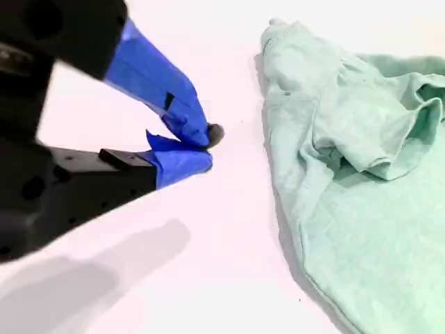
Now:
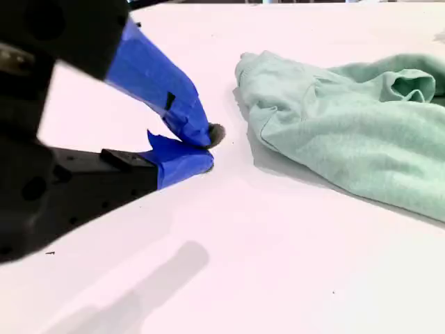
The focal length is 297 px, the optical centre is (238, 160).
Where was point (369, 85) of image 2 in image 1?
[395, 82]
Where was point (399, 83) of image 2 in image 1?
[424, 88]
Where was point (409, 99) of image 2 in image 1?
[428, 105]
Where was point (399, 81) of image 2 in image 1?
[425, 86]
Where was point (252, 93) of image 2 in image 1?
[275, 68]
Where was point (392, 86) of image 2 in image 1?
[417, 90]
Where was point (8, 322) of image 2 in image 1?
out of view
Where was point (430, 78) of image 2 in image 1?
out of view
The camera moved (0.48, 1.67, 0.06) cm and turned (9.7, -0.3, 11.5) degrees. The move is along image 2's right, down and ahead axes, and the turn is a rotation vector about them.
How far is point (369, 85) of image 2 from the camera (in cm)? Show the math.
Match in image 1: (395, 82)
Lens distortion: too large to triangulate
Depth by eye ≈ 23.3 cm
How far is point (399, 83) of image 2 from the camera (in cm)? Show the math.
Match in image 1: (424, 88)
Lens distortion: too large to triangulate
Depth by eye ≈ 20.6 cm
